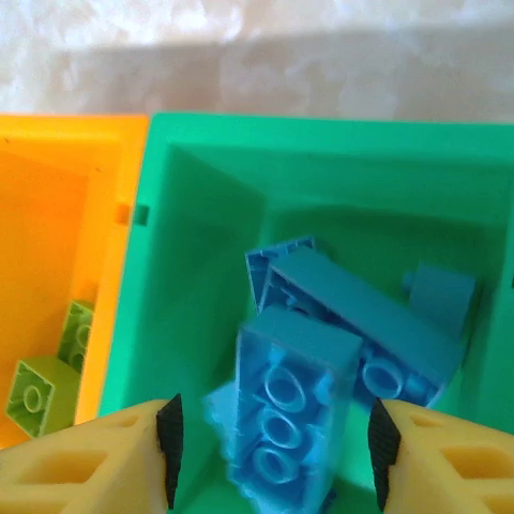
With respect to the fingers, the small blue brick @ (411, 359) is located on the right.
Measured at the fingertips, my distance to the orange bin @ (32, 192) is 8 inches.
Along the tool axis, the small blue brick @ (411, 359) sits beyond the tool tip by 1 inch.
